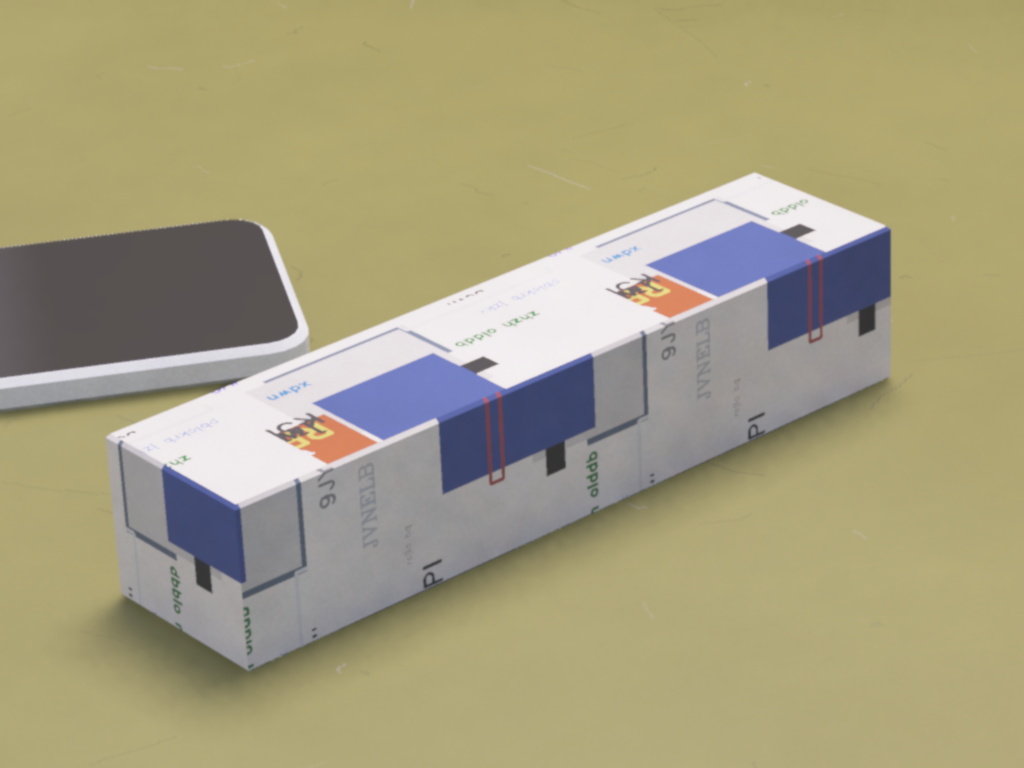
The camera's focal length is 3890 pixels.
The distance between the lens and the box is 78 cm.
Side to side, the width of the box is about 6 cm.
